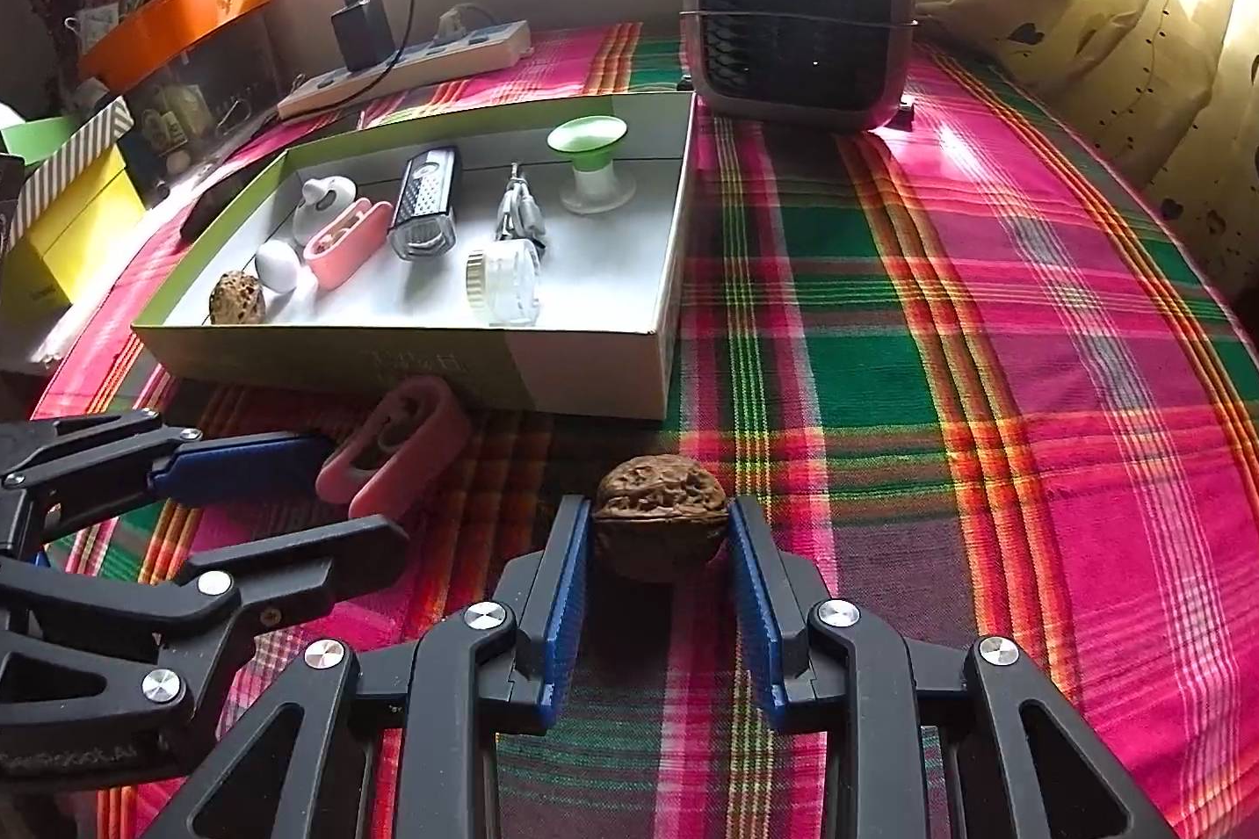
| further back: the brown walnut or the pink clip | pink clip |
| the box camera distance (cm) | 13.9 |
| closer: the heater or the power strip | heater |
| width (the brown walnut) (cm) | 2.8 |
